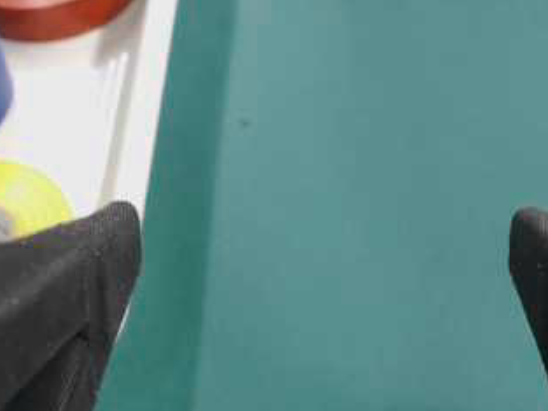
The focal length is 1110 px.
Prompt: Camera-to-spot at column 354, row 140 range, in centimeters? No need to be exact.
Response: roughly 41 cm

Prompt: Camera-to-spot at column 4, row 55 range, in centimeters? No need to be exact.
Response: roughly 44 cm

Prompt: Camera-to-spot at column 139, row 289 range, in centimeters? No need to be exact.
Response: roughly 37 cm

Prompt: Camera-to-spot at column 140, row 128 range, in centimeters? No need to be exact.
Response: roughly 36 cm

Prompt: Camera-to-spot at column 198, row 214 range, in centimeters? No need to be exact.
Response: roughly 39 cm

Prompt: Camera-to-spot at column 307, row 77 range, in centimeters? No need to be exact.
Response: roughly 43 cm

Prompt: Say the depth of the spot at column 83, row 301. (in centimeters) No need to be exact.
Response: roughly 14 cm

